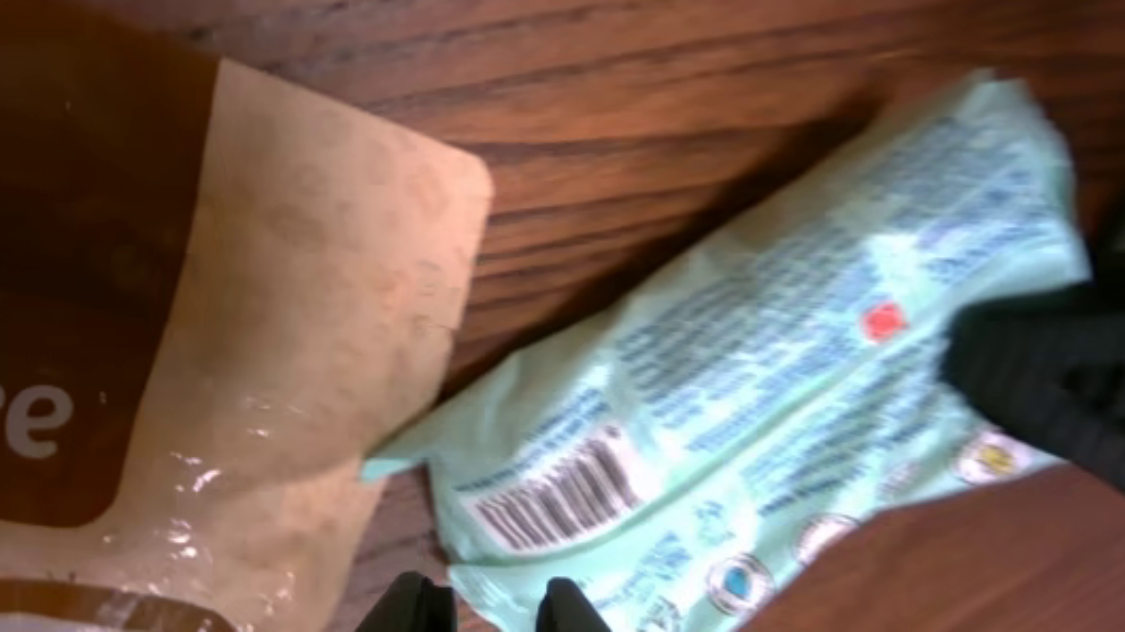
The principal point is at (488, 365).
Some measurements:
<question>Assuming the axes x right, y down, z forward, what is the location of the barcode in centimeters relative to the camera?</question>
<answer>(1.4, 2.2, 11.1)</answer>
<question>Taking the camera as the origin, where is the green packet? Express it as x, y, z in centimeters along x right, y down, z forward.</question>
<answer>(3.1, 1.2, 10.8)</answer>
